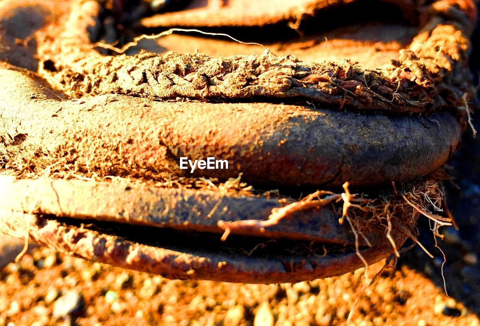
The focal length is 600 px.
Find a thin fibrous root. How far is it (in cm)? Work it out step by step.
Pixel: (170, 32)
Endpoints: (93, 44), (267, 48)
Size in the image = √((267 - 93)² + (48 - 44)²) = 174 px
Real size ≈ 4.8 cm
Depth = focal length × real size / size in the image = 600 × 4.8 / 174 = 16.6 cm
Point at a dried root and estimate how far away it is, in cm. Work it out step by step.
Pixel: (367, 213)
Endpoints: (219, 221), (446, 209)
Size in the image = √((446 - 219)² + (221 - 209)²) = 227 px
Real size ≈ 4.8 cm
Depth = focal length × real size / size in the image = 600 × 4.8 / 227 = 12.7 cm
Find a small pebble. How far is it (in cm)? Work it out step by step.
Pixel: (68, 305)
Endpoints: (53, 313), (83, 297)
Size in the image = √((83 - 53)² + (313 - 297)²) = 34 px
Real size ≈ 1.1 cm
Depth = focal length × real size / size in the image = 600 × 1.1 / 34 = 19.4 cm
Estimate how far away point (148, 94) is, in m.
0.13
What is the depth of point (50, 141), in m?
0.13
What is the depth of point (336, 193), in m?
0.12
